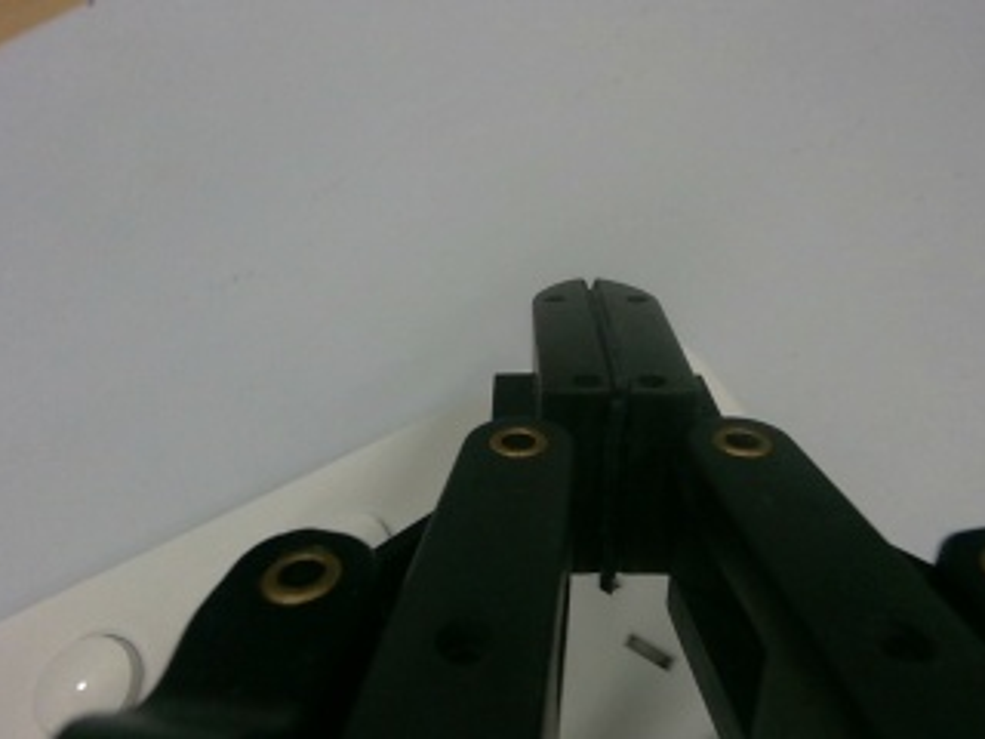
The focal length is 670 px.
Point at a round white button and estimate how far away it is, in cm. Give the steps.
Position in the image: (90, 678)
Endpoints: (35, 698), (139, 659)
Size in the image = √((139 - 35)² + (698 - 659)²) = 111 px
Actual size ≈ 1.6 cm
Depth = focal length · actual size / size in the image = 670 · 1.6 / 111 = 9.7 cm
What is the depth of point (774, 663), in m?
0.057
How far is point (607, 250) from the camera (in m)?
0.183
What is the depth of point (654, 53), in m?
0.225
